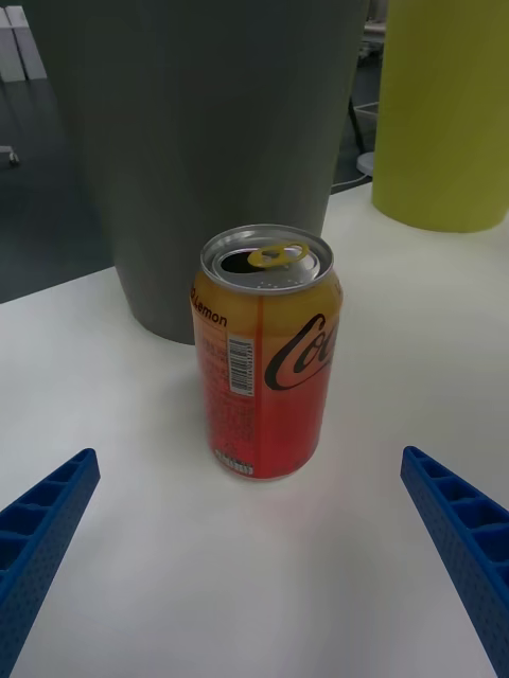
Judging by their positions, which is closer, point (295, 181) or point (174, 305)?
point (295, 181)

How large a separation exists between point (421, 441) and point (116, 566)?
177 millimetres

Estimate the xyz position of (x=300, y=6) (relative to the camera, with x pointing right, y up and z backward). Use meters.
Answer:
(0.021, 0.147, -0.182)

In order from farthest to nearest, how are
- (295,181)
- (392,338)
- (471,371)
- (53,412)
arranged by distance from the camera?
(392,338)
(471,371)
(53,412)
(295,181)

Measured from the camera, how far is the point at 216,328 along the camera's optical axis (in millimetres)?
163

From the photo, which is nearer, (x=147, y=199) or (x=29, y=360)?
(x=147, y=199)

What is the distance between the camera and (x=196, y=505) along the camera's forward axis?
0.215 meters

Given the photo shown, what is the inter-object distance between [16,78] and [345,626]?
16.915 ft

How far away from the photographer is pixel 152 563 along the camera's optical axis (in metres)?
0.193

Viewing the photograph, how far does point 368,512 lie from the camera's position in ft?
0.691

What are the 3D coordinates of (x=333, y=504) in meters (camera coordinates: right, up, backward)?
(0.042, -0.084, -0.214)

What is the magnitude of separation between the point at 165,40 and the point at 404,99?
307 mm

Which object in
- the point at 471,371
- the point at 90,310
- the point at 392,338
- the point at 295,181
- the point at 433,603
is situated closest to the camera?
the point at 433,603

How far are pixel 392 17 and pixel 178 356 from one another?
365 mm

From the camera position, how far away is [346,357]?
30.4 centimetres

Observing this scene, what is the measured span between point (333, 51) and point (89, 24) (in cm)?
11.5

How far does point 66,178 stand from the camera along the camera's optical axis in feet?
7.859

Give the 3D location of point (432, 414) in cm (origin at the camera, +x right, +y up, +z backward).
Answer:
(11.3, -4.6, -26.1)

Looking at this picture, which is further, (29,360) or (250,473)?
(29,360)

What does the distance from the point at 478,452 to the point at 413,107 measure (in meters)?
0.332

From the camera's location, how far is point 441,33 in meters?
0.347

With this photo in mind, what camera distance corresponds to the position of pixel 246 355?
0.165 meters

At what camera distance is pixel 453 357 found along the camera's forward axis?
302 mm
